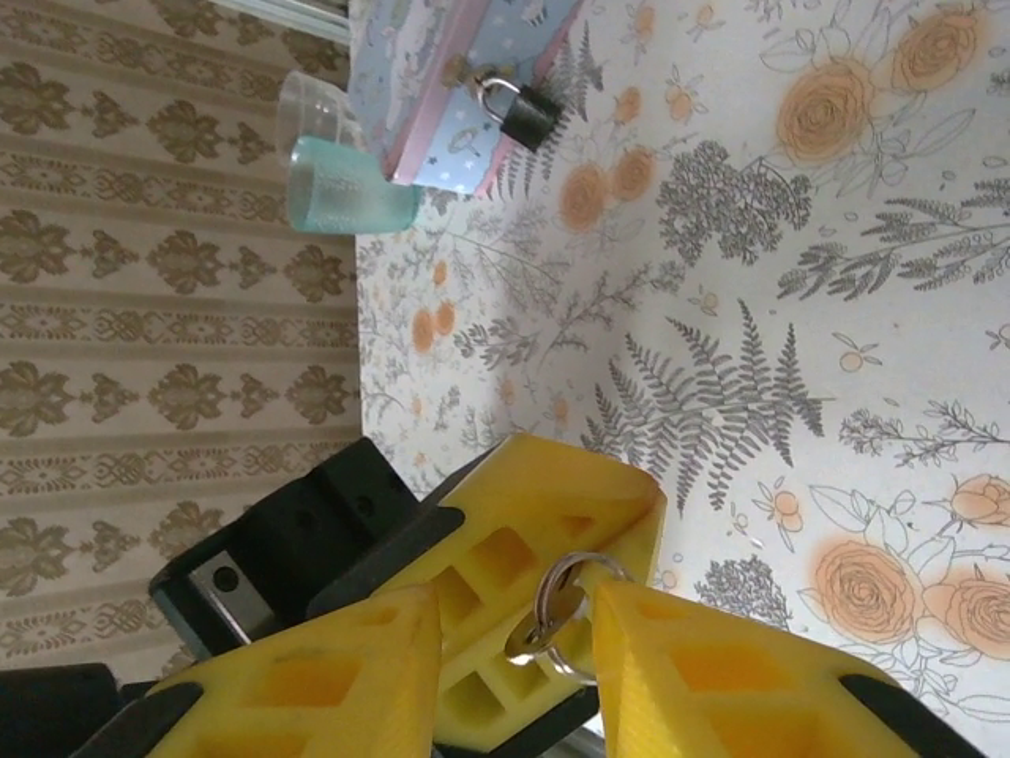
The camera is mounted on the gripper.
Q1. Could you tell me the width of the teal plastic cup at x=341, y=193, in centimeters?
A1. 6.8 cm

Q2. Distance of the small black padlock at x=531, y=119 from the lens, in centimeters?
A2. 38.5 cm

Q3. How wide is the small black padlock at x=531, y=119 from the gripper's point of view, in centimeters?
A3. 2.9 cm

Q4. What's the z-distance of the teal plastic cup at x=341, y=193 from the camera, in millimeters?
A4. 492 mm

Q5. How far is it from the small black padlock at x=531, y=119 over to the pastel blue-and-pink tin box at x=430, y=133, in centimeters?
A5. 6.7 cm

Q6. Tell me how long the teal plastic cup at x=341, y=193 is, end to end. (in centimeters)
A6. 11.5 cm

